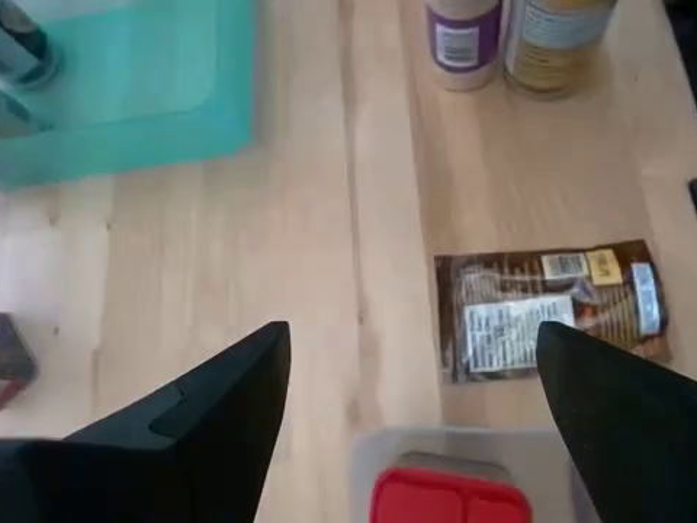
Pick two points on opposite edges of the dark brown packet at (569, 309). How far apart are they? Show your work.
Real span: about 12.4 cm
Opposite edges: (439, 320), (663, 302)
Span in the image = sqrt((663 - 439)^2 + (320 - 302)^2) = 225 px
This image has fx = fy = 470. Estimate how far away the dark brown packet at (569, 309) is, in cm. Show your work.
Distance = focal length * real span / span in the image = 470 * 12.4 / 225 = 25.9 cm
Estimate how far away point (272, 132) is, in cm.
35.4
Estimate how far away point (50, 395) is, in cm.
32.7
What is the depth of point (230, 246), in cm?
33.4
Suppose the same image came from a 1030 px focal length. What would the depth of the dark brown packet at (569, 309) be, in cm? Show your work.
Distance = focal length * real span / span in the image = 1030 * 12.4 / 225 = 56.8 cm
